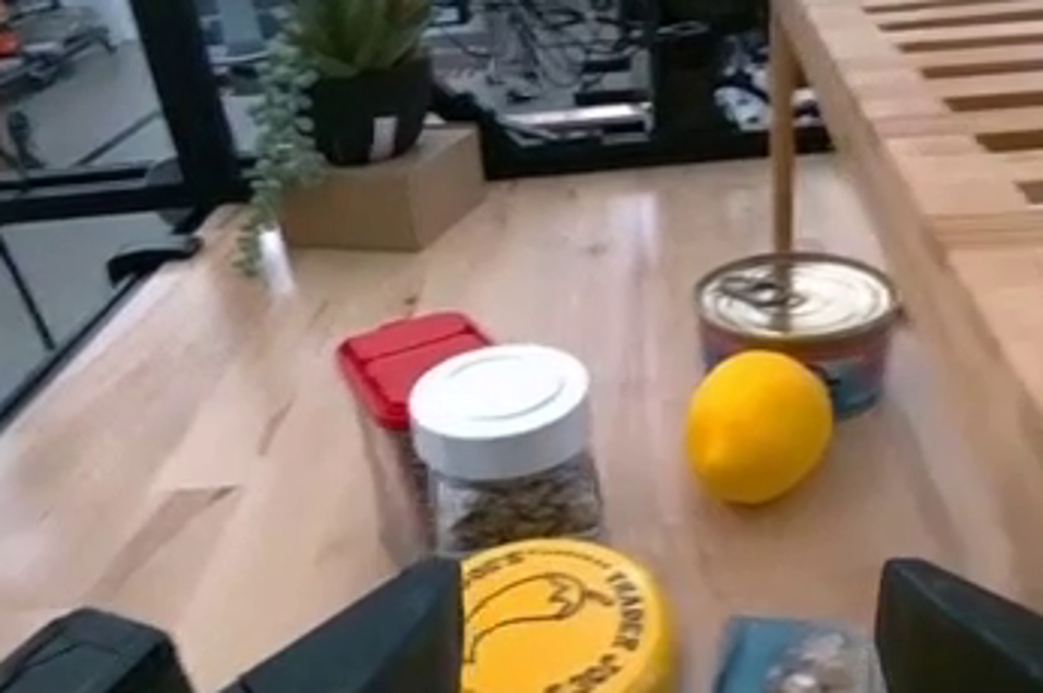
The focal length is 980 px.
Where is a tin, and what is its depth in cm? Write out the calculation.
Location: (815, 314)
Edges: (701, 282), (887, 354)
Span in pixels = √((887 - 701)² + (354 - 282)²) = 199 px
Real span ≈ 8.6 cm
Depth = focal length · real span / span in pixels = 980 · 8.6 / 199 = 42.4 cm
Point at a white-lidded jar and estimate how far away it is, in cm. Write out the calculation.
Location: (501, 402)
Edges: (421, 456), (589, 436)
Span in pixels = √((589 - 421)² + (456 - 436)²) = 169 px
Real span ≈ 4.1 cm
Depth = focal length · real span / span in pixels = 980 · 4.1 / 169 = 23.8 cm
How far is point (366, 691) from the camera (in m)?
0.072
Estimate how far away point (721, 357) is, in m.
0.404
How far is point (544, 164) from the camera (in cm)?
71.5
